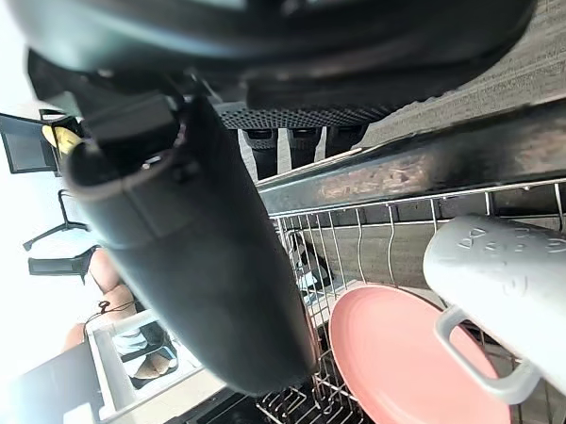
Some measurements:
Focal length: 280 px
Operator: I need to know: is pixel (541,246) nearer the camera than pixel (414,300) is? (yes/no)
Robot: Yes
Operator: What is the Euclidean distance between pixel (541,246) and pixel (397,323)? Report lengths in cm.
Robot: About 22.6 cm
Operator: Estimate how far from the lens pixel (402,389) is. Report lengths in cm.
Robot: About 34.1 cm
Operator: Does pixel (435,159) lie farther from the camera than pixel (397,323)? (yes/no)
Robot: No
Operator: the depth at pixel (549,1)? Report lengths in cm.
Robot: About 50.5 cm
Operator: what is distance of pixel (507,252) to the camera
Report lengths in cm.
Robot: About 13.0 cm
